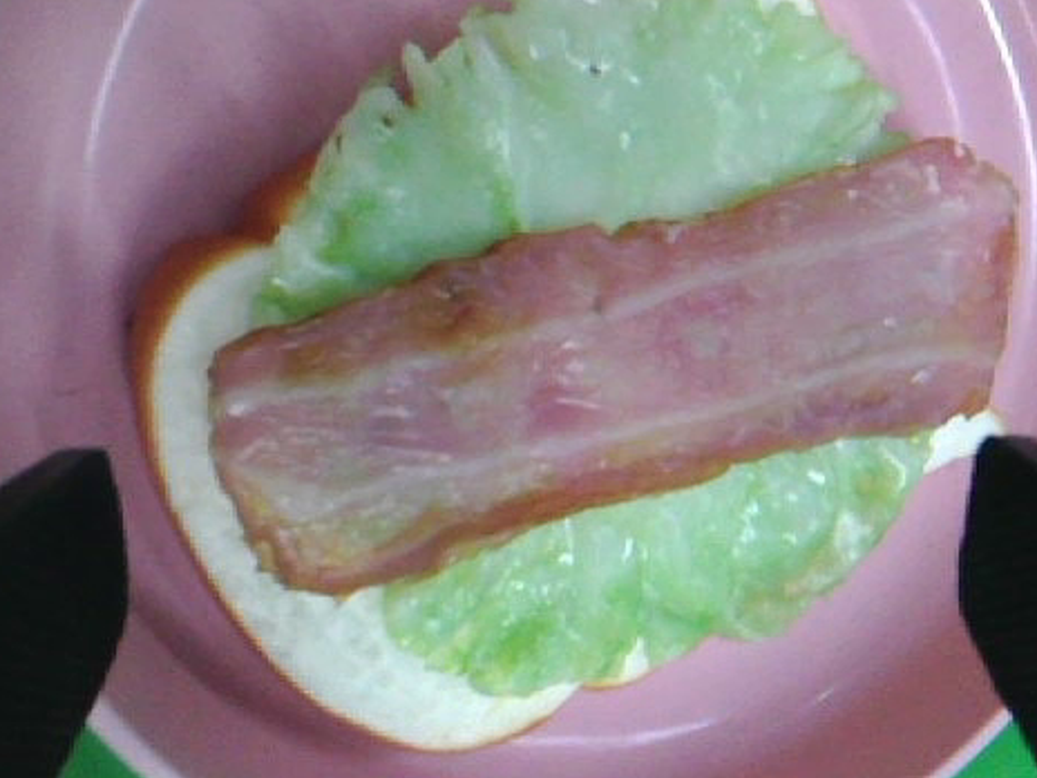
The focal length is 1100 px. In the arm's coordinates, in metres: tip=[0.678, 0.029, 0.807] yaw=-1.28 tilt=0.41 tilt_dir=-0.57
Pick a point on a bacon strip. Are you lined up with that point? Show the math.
Bacon strip: pixel (555, 374)
Spot straight below the gripper: (443, 414)
Gap right in the picture: about 0.017 m
Gap up in the picture: about 0.005 m
Picture right, in the arm's axes = (cos(yaw), sin(yaw)) = (cos(-1.28), sin(-1.28)) = (0.287, -0.958)
Picture up, in the arm's axes = (-sin(yaw), cos(yaw)) = (0.958, 0.287)
Move = gap right * picture right + gap up * picture up = 0.017 * (0.287, -0.958) + 0.005 * (0.958, 0.287) = (0.010, -0.015) m
New position = tip + move = (0.678, 0.029) + (0.010, -0.015) = (0.688, 0.014) m
Length of the move = sqrt(0.010^2 + (-0.015)^2) = 0.018 m
Lined up (within 0.02 m)? 0.018 < 0.02, so yes
